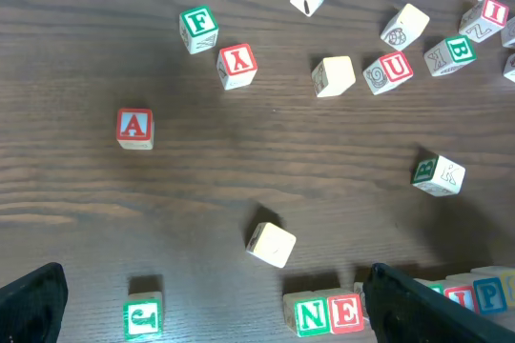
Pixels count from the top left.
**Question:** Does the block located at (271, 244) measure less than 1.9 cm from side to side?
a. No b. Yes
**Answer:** a

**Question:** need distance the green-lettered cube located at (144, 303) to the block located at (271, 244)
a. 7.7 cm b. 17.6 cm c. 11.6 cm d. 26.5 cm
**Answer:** c

